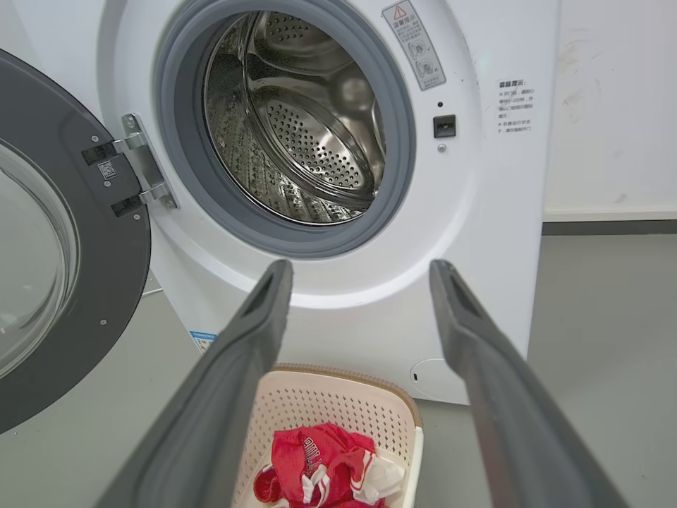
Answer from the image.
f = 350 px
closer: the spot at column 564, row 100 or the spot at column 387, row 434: the spot at column 387, row 434
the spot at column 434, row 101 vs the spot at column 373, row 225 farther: the spot at column 373, row 225
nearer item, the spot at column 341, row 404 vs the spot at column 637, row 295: the spot at column 341, row 404
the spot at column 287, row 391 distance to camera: 59.0 cm
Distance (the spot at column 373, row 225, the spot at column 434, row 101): 16.4 cm
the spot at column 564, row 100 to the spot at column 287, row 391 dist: 85.7 cm
